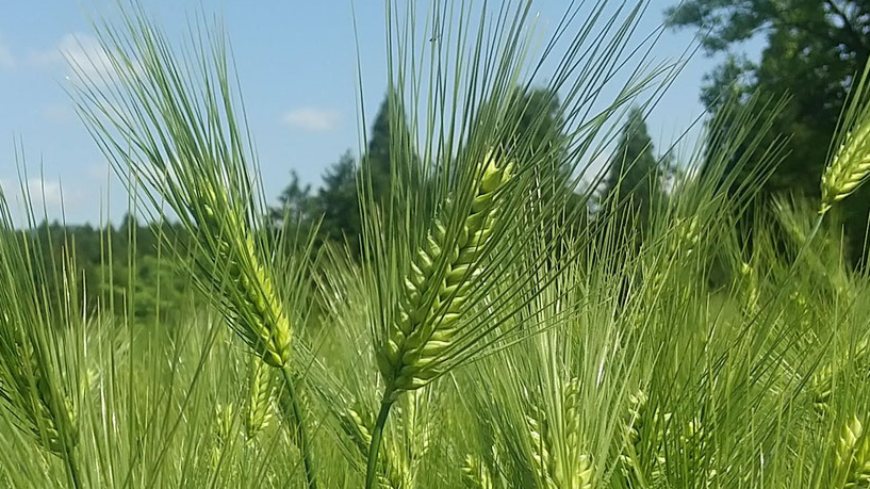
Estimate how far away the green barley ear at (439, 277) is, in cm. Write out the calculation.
Edges: (487, 154), (406, 392)
Physical size ≈ 6.3 cm
Size in the image = √((487 - 406)² + (392 - 154)²) = 251 px
Focal length ≈ 1500 px
Distance = focal length × physical size / size in the image = 1500 × 6.3 / 251 = 37.6 cm
